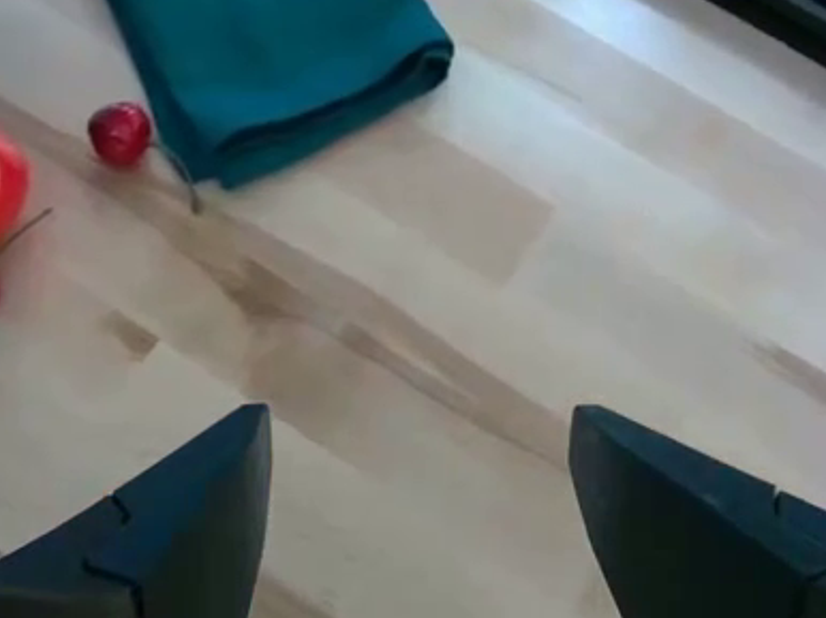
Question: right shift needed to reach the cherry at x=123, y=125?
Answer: no

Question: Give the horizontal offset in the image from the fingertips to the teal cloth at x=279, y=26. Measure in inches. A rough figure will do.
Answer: left by 2 in

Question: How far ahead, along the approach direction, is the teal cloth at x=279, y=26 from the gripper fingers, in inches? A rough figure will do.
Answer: 8 in

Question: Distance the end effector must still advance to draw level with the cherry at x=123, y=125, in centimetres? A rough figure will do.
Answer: 17 cm

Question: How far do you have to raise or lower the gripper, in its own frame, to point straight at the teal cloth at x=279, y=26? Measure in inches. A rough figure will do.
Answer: up by 3 in

